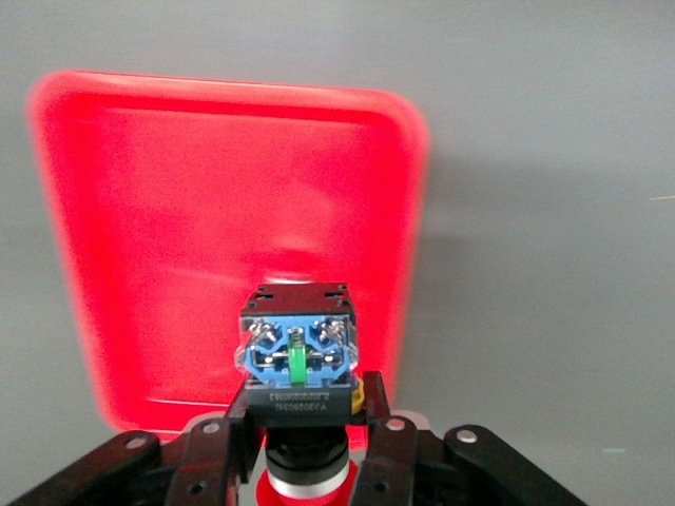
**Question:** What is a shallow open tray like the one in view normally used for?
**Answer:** Holding or sorting small items

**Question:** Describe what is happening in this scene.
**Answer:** A black gripper is holding an electrical push-button switch with a blue and black contact block. Behind it, an empty red tray sits on a plain grey surface.

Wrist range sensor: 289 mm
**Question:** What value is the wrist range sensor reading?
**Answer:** The wrist range sensor reads 289 mm.

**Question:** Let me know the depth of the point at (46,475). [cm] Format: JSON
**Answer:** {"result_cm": 47}

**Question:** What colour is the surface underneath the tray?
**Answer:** Grey

